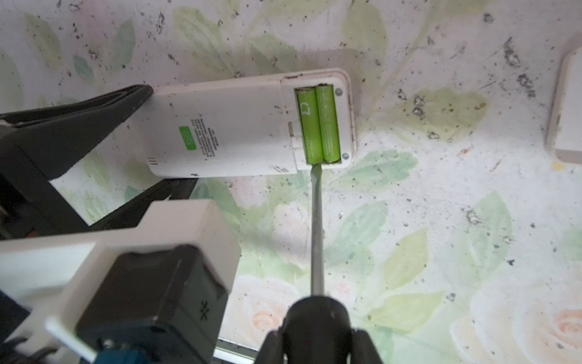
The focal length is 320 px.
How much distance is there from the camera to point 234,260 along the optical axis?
0.416 ft

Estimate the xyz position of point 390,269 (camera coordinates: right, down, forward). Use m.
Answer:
(0.065, 0.054, 0.205)

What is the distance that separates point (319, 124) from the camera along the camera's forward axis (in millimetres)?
176

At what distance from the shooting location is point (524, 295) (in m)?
0.181

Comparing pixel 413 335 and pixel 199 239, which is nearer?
pixel 199 239

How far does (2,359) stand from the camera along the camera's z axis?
0.111 m

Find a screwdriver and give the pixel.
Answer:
(318, 230)

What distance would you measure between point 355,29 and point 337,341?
155 millimetres

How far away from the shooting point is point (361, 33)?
17.7 centimetres

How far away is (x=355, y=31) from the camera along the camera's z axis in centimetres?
17.8

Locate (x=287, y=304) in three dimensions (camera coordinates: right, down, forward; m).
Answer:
(-0.001, 0.083, 0.236)

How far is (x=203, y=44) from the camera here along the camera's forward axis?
21.0cm

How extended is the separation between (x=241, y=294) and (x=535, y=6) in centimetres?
24.9

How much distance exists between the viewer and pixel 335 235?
0.212 metres

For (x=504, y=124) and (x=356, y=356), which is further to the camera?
(x=504, y=124)

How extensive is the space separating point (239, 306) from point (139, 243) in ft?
0.524

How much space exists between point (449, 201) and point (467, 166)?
22 millimetres
